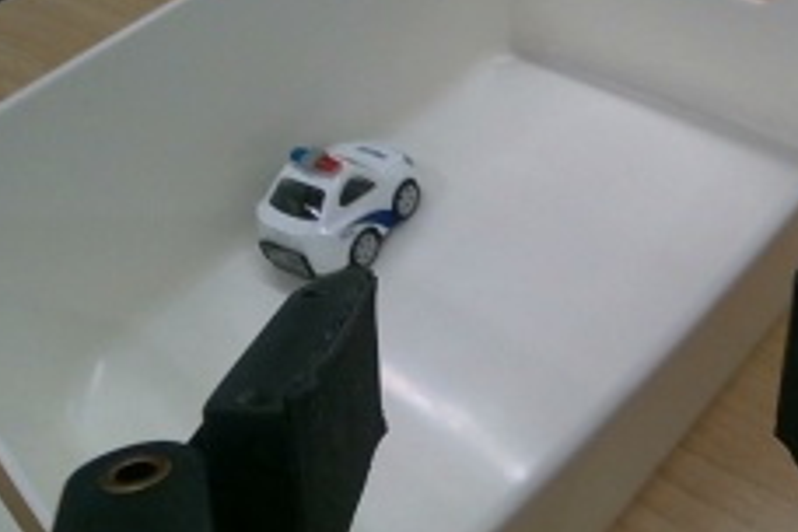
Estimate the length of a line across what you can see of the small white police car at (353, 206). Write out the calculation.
True size ≈ 5.9 cm
Edges: (257, 216), (417, 200)
Size in the image = √((417 − 257)² + (216 − 200)²) = 161 px
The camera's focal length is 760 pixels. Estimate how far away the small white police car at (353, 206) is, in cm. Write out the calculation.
Depth = focal length × true size / size in the image = 760 × 5.9 / 161 = 27.9 cm
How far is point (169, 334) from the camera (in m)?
0.280
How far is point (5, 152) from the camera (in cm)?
22.5
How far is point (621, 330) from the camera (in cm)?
25.3
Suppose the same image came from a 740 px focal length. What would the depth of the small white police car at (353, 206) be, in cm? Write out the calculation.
Depth = focal length × true size / size in the image = 740 × 5.9 / 161 = 27.1 cm
